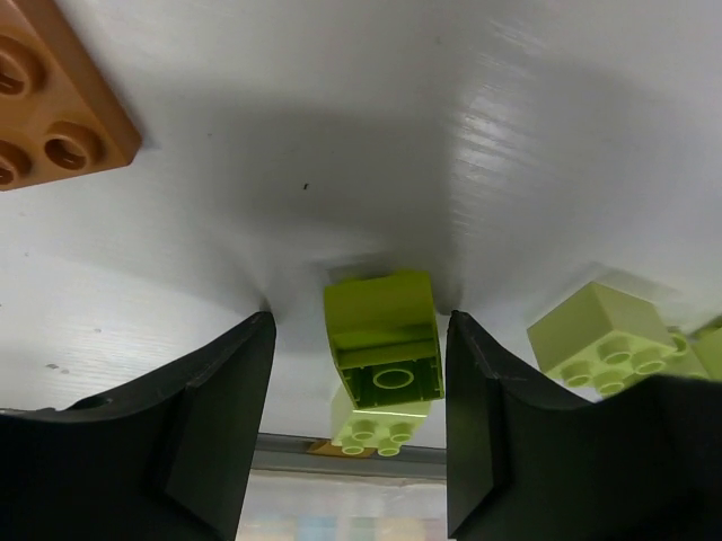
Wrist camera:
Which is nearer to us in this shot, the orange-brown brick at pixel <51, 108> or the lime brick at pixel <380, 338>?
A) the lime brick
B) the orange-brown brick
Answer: B) the orange-brown brick
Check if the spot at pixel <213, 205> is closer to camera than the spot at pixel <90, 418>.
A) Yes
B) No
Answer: B) No
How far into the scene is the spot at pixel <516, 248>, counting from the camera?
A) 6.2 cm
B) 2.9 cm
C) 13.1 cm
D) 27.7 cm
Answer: C) 13.1 cm
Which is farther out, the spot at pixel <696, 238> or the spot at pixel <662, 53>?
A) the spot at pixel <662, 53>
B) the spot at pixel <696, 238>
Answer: B) the spot at pixel <696, 238>
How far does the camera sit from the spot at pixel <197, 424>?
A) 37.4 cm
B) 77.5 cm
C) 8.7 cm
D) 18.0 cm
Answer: C) 8.7 cm
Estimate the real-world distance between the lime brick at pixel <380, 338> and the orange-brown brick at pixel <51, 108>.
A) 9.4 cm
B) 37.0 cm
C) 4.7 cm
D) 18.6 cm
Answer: A) 9.4 cm
